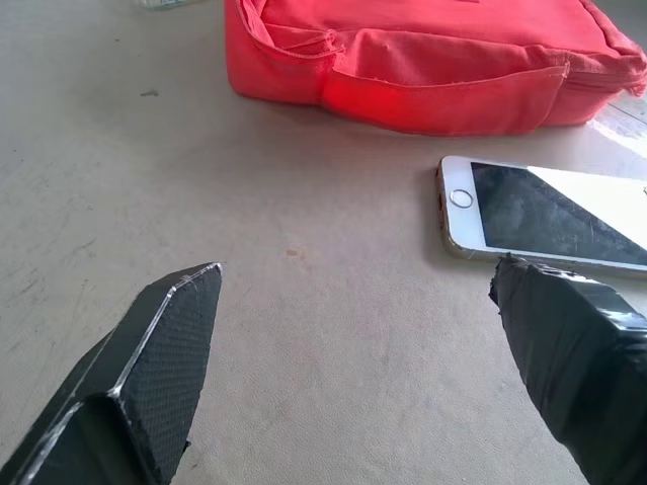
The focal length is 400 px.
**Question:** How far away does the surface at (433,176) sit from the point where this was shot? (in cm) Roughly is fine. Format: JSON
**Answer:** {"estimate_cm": 19}

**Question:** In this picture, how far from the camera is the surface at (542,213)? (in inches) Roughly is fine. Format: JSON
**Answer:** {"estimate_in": 7}

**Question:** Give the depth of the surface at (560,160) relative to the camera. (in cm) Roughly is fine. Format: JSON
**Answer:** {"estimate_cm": 21}

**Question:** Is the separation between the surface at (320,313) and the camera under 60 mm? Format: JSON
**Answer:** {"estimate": false}

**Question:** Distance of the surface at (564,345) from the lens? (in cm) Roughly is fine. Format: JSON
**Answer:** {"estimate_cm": 7}

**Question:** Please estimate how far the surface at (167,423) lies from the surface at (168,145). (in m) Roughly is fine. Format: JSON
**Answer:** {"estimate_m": 0.14}

